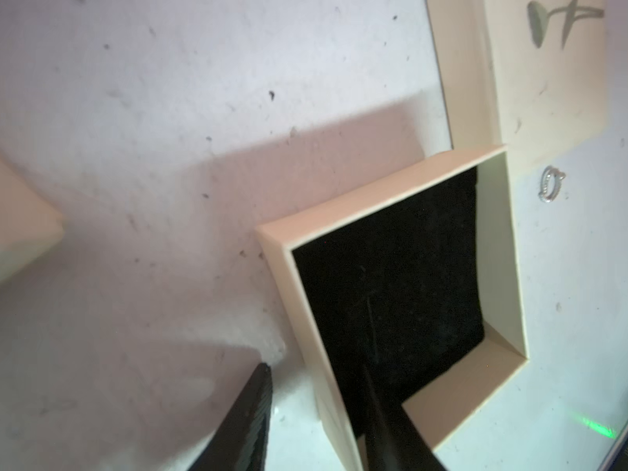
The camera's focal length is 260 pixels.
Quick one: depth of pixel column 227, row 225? about 87 mm
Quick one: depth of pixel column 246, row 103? about 84 mm
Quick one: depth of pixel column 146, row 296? about 81 mm
